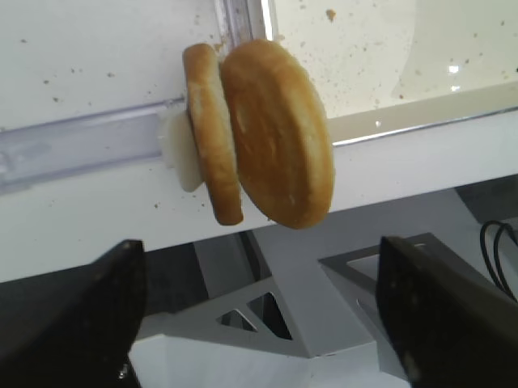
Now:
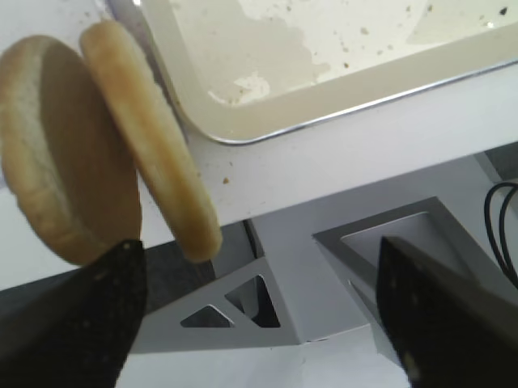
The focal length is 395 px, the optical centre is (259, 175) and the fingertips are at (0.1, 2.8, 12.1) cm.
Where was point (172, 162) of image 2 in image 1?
[324, 134]
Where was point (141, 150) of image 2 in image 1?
[302, 124]
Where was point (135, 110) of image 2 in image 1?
[303, 96]
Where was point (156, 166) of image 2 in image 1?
[312, 137]
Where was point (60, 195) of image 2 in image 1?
[233, 154]
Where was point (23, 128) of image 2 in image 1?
[216, 102]
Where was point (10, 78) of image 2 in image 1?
[203, 68]
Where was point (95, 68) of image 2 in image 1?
[270, 67]
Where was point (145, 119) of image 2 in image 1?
[310, 103]
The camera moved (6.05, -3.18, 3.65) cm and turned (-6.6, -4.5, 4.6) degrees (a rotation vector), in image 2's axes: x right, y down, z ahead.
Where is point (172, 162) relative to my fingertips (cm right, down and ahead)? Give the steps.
Match in image 1: (324, 134)
Lens distortion: small
Corrected for the turn = (324, 134) rotated by (6.6, 4.5, -4.6) degrees = (352, 80)
Parallax in x = 352 - 172 = 180 px
Pixels from centre = 352 - 259 = 93 px
Depth = (focal length * move right - pixels from centre * move ahead) / parallax = (395 * 6.05 - 93 * 3.65) / 180 = (2389.75 - 339.45) / 180 = 2050.3 / 180 = 11.4 cm
Right of the camera = (x - centre x) * depth / focal length = (172 - 259) * 11.4 / 395 = -2.5 cm
Down from the camera = (y - centre y) * depth / focal length = (162 - 175) * 11.4 / 395 = -0.4 cm
Offset = (right, down, depth) - fingertips = (-2.5, -0.4, 11.4) - (0.1, 2.8, 12.1) = (-2.6, -3.2, -0.7) cm
Is that point where the fingertips would close? no
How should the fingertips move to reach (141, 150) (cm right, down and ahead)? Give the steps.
Match in image 1: (302, 124)
Lens distortion: small
Corrected for the turn = (302, 124) rotated by (6.6, 4.5, -4.6) degrees = (329, 71)
Parallax in x = 329 - 141 = 188 px
Pixels from centre = 329 - 259 = 70 px
Depth = (focal length * move right - pixels from centre * move ahead) / parallax = (395 * 6.05 - 70 * 3.65) / 188 = (2389.75 - 255.5) / 188 = 2134.25 / 188 = 11.4 cm
Right of the camera = (x - centre x) * depth / focal length = (141 - 259) * 11.4 / 395 = -3.4 cm
Down from the camera = (y - centre y) * depth / focal length = (150 - 175) * 11.4 / 395 = -0.7 cm
Offset = (right, down, depth) - fingertips = (-3.4, -0.7, 11.4) - (0.1, 2.8, 12.1) = (-3.5, -3.5, -0.7) cm
Is that point where the fingertips would close? no
